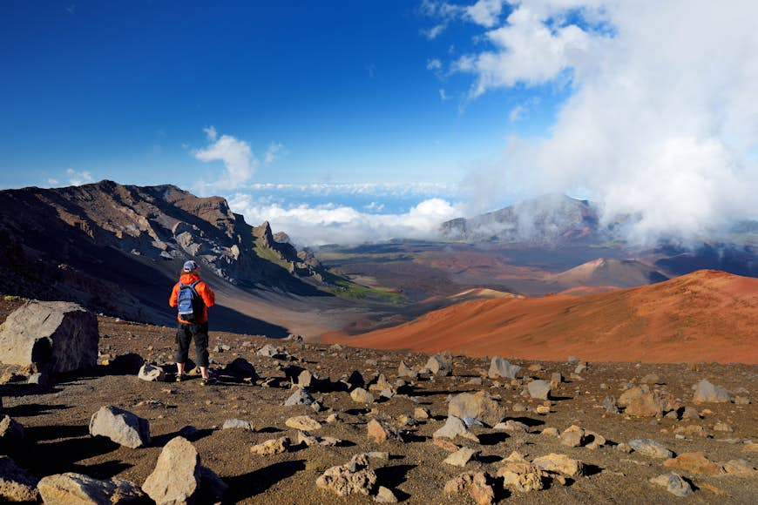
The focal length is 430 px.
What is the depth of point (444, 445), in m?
5.617
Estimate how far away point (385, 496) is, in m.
4.023
